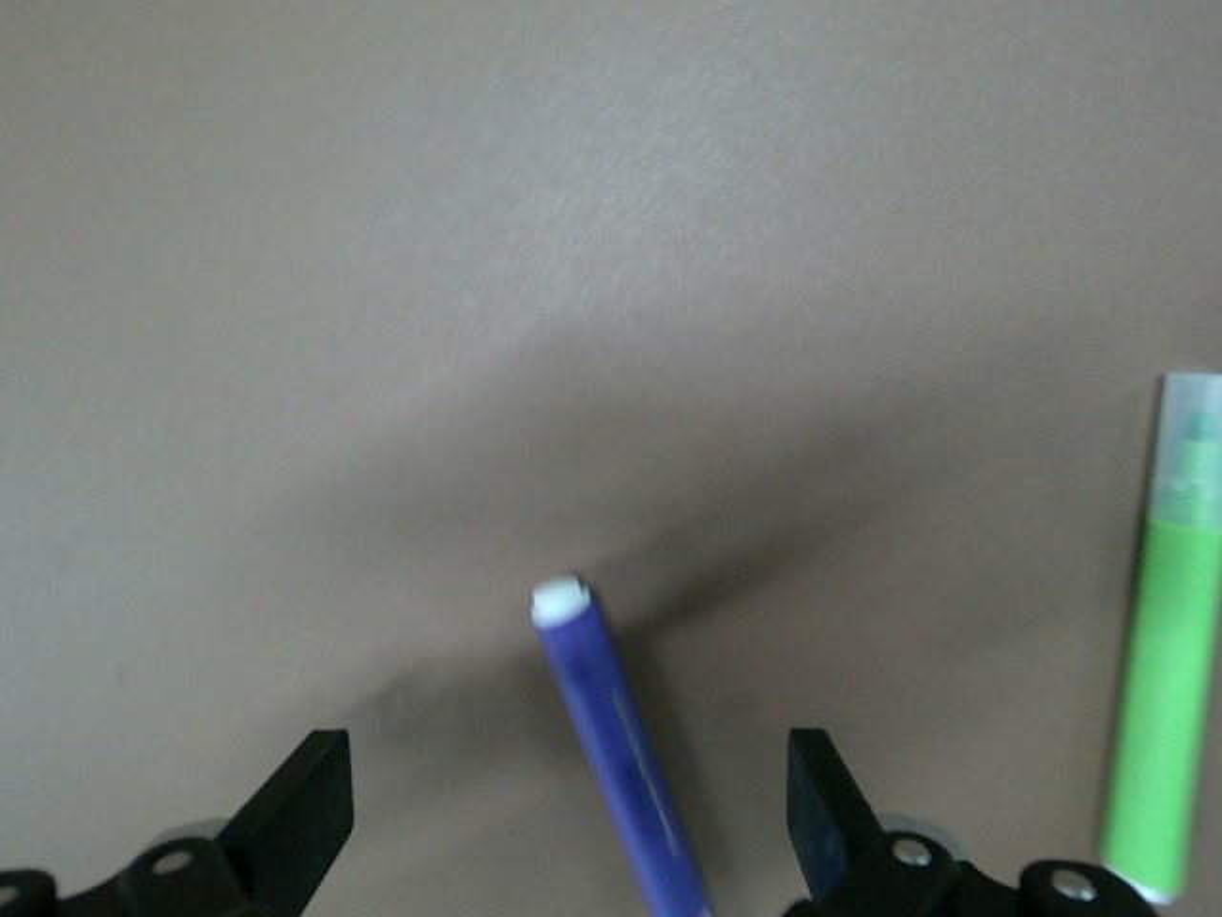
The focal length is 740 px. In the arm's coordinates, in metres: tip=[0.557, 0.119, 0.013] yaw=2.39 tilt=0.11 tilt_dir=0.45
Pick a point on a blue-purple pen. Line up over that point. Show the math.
Blue-purple pen: at (615, 736)
Going straight down, the gripper lands at: (576, 715)
Error right in the image ≈ 0.009 m
Error up in the image ≈ -0.005 m
Image right, in the arm's axes = (cos(yaw), sin(yaw)) = (cos(2.39), sin(2.39)) = (-0.731, 0.683)
Image up, in the arm's axes = (-sin(yaw), cos(yaw)) = (-0.683, -0.731)
Move = error right × image right + error up × image up = 0.009 × (-0.731, 0.683) + (-0.005) × (-0.683, -0.731) = (-0.003, 0.010) m
New position = tip + move = (0.557, 0.119) + (-0.003, 0.010) = (0.554, 0.129) m
Length of the move = √((-0.003)² + 0.010²) = 0.010 m
Already lined up (within 0.02 m)? 0.010 < 0.02, so yes
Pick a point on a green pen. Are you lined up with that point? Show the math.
Green pen: at (1169, 650)
Going straight down, the gripper lands at: (576, 715)
Error right in the image ≈ 0.141 m
Error up in the image ≈ 0.014 m
Image right, in the arm's axes = (cos(yaw), sin(yaw)) = (cos(2.39), sin(2.39)) = (-0.731, 0.683)
Image up, in the arm's axes = (-sin(yaw), cos(yaw)) = (-0.683, -0.731)
Move = error right × image right + error up × image up = 0.141 × (-0.731, 0.683) + 0.014 × (-0.683, -0.731) = (-0.113, 0.086) m
New position = tip + move = (0.557, 0.119) + (-0.113, 0.086) = (0.444, 0.205) m
Length of the move = √((-0.113)² + 0.086²) = 0.142 m
Lined up (within 0.02 m)? 0.142 ≥ 0.02, so no
